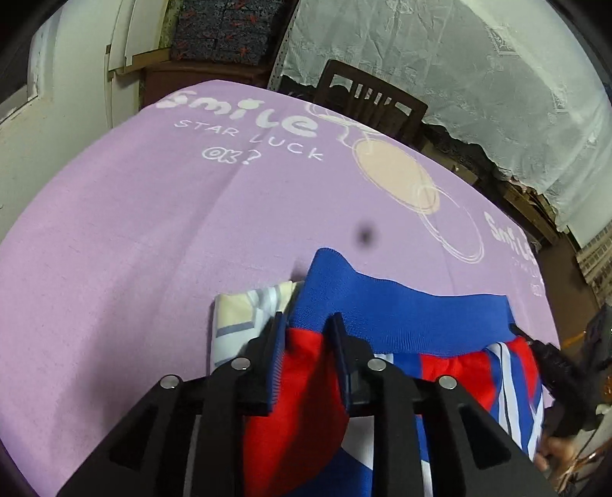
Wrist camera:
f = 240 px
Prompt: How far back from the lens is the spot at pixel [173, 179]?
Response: 17.7 cm

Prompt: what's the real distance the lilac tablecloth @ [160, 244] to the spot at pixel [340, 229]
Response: 14.4 cm

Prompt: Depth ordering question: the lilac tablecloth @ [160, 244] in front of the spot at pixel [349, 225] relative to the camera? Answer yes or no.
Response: yes

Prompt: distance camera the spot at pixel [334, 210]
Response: 21.7 cm

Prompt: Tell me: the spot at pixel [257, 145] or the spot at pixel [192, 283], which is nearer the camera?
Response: the spot at pixel [192, 283]

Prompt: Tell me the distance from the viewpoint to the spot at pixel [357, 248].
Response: 19.7 cm

